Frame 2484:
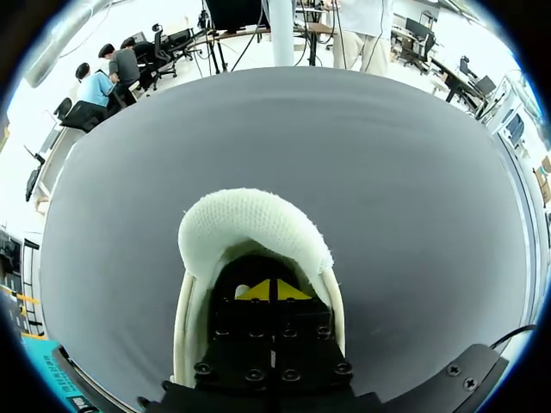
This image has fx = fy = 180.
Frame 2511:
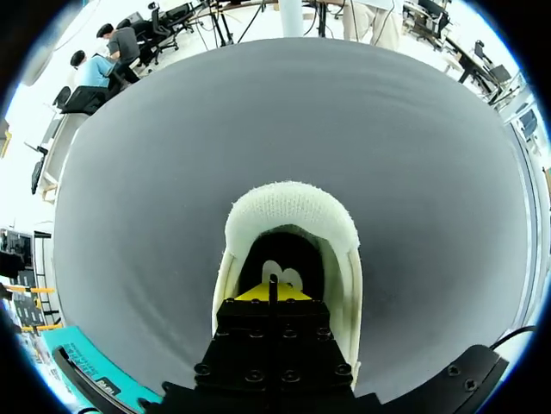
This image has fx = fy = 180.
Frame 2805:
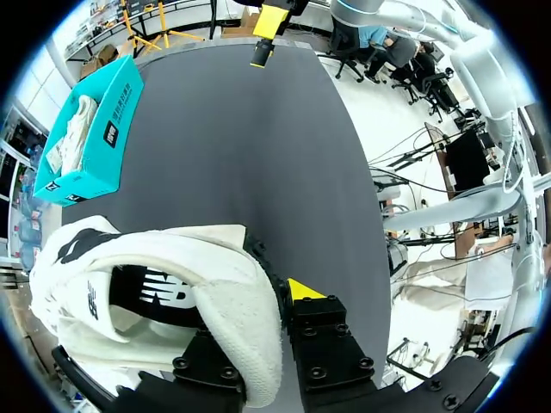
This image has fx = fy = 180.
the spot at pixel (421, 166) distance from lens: 1.663 m
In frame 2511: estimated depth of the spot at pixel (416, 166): 0.161 m
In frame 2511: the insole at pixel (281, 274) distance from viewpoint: 0.117 m
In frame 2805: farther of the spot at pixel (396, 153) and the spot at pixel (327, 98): the spot at pixel (396, 153)
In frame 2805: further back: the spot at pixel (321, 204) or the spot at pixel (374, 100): the spot at pixel (374, 100)
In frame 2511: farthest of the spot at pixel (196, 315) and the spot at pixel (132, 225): the spot at pixel (132, 225)
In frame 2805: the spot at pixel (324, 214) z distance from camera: 0.416 m
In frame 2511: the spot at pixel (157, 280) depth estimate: 0.172 m
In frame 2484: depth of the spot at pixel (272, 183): 0.181 m
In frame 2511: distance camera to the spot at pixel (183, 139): 0.204 m
